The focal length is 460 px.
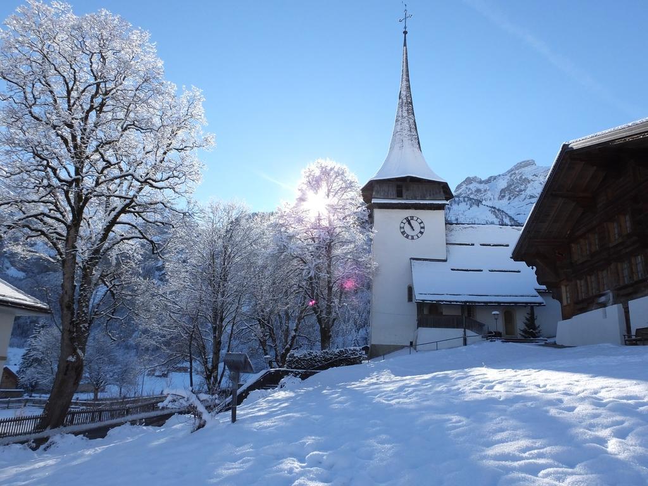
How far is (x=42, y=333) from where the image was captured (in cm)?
4475

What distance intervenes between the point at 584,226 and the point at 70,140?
17920mm

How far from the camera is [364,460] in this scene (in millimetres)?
5539

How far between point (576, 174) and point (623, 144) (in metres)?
3.45

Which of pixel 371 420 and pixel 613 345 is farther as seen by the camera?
pixel 613 345

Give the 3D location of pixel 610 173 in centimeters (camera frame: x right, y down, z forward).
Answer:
(901, -218, 1438)

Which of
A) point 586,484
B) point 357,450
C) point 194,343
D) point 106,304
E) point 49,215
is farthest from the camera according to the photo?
point 106,304

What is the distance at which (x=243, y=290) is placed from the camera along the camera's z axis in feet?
91.6

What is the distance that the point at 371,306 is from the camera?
36344 millimetres

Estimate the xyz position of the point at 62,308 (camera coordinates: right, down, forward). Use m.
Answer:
(-7.61, 1.91, 13.32)

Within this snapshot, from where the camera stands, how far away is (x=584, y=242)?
1758 cm

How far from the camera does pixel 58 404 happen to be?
13.5 meters

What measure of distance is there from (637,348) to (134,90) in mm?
16054

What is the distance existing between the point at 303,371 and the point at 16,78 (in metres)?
16.3

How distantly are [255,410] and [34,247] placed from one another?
12377 millimetres

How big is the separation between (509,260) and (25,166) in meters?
35.3

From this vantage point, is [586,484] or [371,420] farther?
[371,420]

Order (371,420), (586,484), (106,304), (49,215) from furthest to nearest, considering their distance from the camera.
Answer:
(106,304), (49,215), (371,420), (586,484)

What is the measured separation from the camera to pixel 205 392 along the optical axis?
82.9 ft

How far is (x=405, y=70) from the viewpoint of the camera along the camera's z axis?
1790 inches

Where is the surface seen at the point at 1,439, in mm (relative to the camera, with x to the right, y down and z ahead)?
(-9227, 5623, 13070)

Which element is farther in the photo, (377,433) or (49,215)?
(49,215)

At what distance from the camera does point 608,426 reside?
17.3ft
